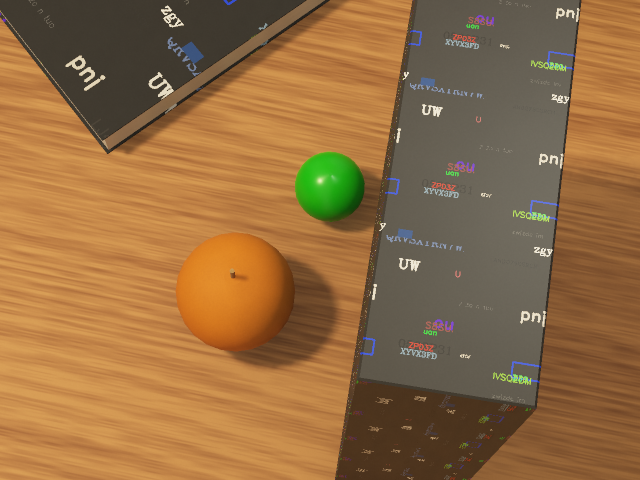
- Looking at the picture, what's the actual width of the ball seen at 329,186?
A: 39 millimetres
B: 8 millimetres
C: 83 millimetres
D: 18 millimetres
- A: 39 millimetres
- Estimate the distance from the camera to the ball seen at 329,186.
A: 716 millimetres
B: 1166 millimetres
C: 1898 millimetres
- A: 716 millimetres
